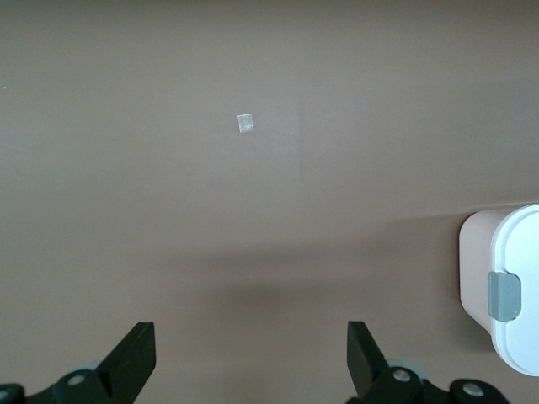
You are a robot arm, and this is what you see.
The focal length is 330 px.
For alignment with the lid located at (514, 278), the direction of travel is right.
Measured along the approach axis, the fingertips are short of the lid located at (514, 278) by 26 centimetres.
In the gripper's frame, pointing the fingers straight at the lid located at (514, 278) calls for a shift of 33 centimetres right and 6 centimetres down.
